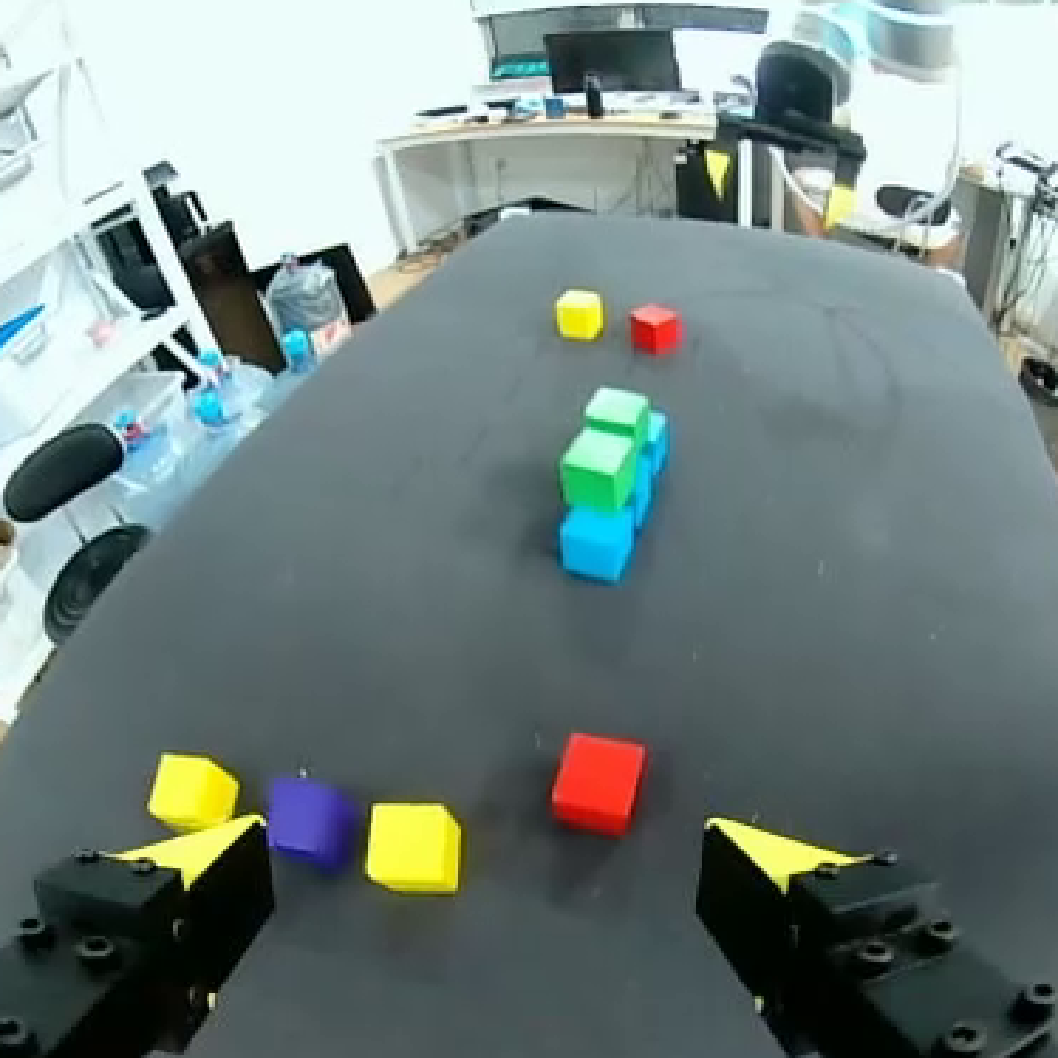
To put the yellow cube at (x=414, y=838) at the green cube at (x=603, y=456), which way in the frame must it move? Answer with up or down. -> up
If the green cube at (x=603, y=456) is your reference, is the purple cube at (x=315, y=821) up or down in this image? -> down
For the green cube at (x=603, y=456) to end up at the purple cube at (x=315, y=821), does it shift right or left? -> left
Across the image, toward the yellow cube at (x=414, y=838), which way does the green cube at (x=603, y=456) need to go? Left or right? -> left
